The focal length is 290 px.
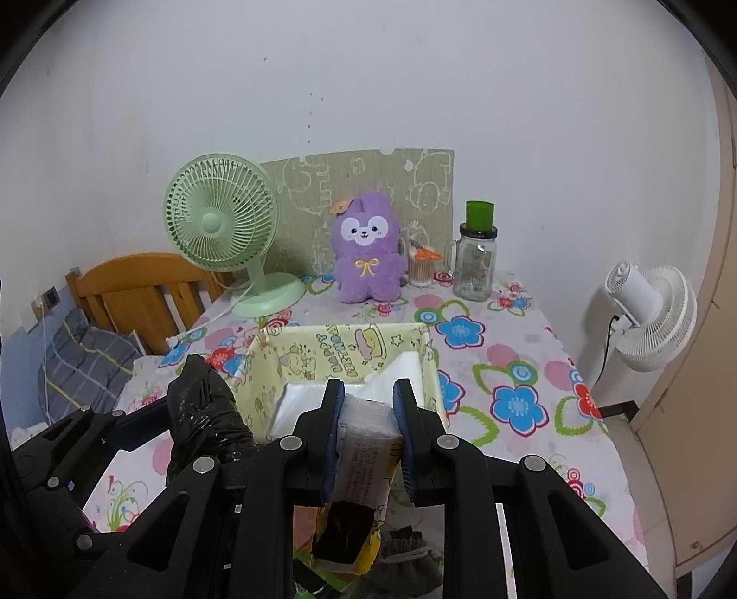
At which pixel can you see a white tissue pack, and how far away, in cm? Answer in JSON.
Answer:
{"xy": [368, 450], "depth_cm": 8.8}

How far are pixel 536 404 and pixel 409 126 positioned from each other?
0.55 meters

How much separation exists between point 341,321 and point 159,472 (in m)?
0.39

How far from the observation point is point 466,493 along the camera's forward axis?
0.05m

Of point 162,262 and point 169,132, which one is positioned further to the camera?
point 162,262

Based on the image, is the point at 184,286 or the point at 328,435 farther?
the point at 184,286

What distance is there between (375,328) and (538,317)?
1.134ft

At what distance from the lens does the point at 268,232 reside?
17.88 inches

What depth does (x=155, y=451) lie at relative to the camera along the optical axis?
0.862 feet

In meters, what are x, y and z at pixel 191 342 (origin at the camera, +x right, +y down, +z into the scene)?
(-0.345, 0.080, 0.475)

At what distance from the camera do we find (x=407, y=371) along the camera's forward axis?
273 mm

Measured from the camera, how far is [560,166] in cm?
49.9

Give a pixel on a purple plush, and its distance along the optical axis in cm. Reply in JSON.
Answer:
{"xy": [368, 251], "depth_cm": 53.0}

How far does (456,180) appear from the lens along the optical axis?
55.7 cm

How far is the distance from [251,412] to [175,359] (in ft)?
0.96

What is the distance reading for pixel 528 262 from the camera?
0.62m

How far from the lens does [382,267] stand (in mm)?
532

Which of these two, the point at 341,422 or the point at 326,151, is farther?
the point at 326,151

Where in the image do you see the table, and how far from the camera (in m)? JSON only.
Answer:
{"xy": [523, 374], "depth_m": 0.356}

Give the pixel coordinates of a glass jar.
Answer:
[477,267]

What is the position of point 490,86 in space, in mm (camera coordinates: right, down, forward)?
(254, -454, 437)

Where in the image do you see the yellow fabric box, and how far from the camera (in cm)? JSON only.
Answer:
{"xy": [344, 364], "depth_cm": 33.7}
